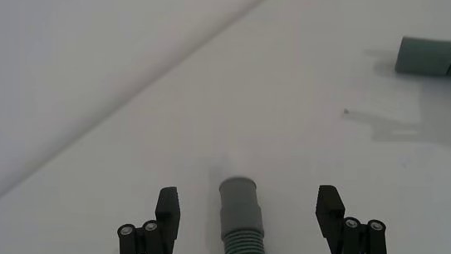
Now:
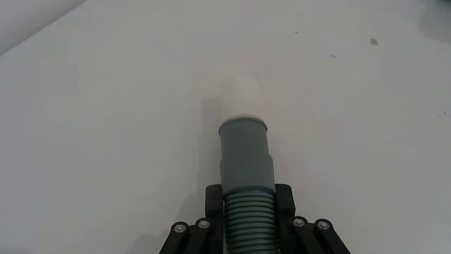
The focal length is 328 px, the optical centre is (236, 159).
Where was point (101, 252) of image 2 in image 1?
out of view
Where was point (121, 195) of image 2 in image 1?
hidden
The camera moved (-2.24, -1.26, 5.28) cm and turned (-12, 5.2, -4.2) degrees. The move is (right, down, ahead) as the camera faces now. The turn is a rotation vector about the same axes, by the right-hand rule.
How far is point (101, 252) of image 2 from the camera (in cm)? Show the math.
Same point in image 1: out of view, so can't triangulate
Estimated depth ≈ 16.8 cm
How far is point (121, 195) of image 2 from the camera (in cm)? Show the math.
Same point in image 1: hidden, so can't triangulate
Estimated depth ≈ 18.3 cm
